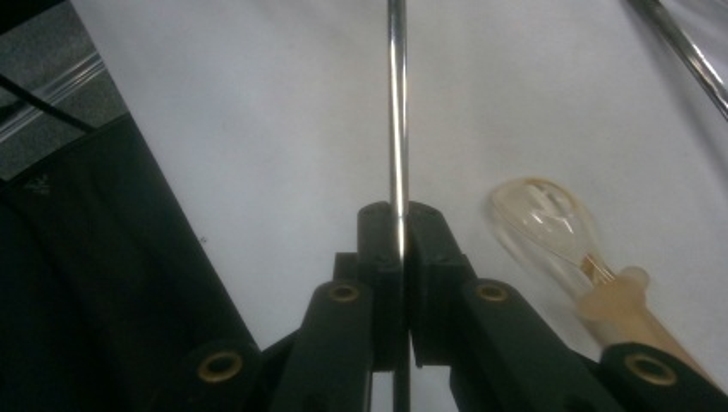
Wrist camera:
**Question:** In three-dimensional space, how far apart are the point at [606, 316] and the tan handle at [625, 309] in millimetres?
**Answer:** Just about 7 mm.

**Question:** Could you estimate how far the tan handle at [625, 309] is from the camera in millimetres?
**Answer:** Looks like 129 mm.

**Question:** The point at [213, 33] vs the point at [50, 117]: is the first one nearer the camera?
**Answer:** Yes.

